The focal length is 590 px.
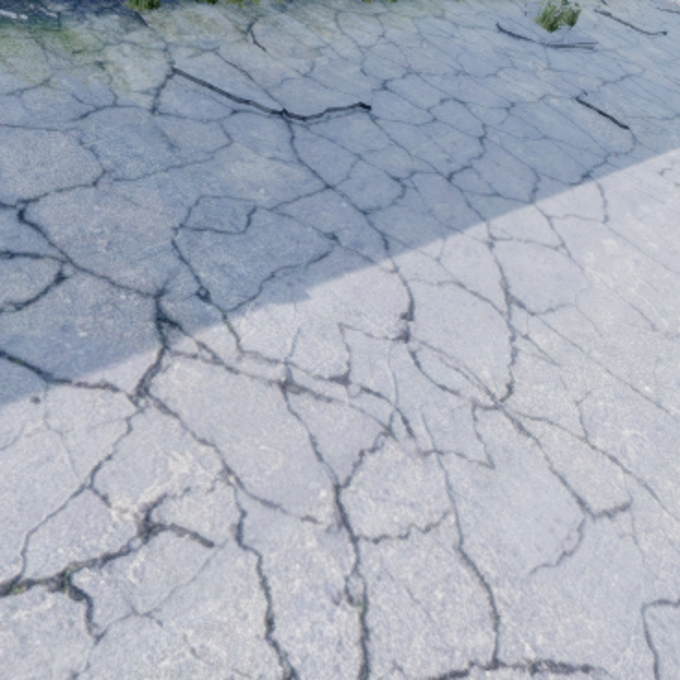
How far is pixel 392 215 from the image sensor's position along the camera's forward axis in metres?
4.02

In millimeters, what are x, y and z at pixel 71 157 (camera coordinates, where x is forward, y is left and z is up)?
(3442, 1588, 1091)

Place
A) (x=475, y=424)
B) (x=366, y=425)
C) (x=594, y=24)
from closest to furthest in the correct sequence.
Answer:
(x=366, y=425) → (x=475, y=424) → (x=594, y=24)

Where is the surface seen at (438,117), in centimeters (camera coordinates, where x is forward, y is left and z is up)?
(526, -92, 208)

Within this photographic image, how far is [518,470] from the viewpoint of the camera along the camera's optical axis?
2.94 m

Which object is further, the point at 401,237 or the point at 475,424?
the point at 401,237

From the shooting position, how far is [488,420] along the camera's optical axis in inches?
121

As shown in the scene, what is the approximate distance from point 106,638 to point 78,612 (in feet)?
0.41

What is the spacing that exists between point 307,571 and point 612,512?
1555 mm

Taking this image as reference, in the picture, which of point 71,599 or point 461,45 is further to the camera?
point 461,45

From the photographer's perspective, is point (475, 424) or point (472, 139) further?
point (472, 139)

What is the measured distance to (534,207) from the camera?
4.67 meters

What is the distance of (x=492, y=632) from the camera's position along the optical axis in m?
2.41

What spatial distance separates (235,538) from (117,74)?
11.3 feet

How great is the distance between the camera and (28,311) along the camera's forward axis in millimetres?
2709

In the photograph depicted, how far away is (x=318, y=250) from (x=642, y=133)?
5.07 m

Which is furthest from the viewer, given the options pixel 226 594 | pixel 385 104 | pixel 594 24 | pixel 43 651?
pixel 594 24

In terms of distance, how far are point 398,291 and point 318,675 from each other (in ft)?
6.64

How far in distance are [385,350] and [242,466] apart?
103cm

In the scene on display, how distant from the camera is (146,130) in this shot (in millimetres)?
3832

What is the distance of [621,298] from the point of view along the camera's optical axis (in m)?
4.18

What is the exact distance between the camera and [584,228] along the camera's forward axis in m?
4.69

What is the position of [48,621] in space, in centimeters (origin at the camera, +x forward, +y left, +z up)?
(202, 92, -88)
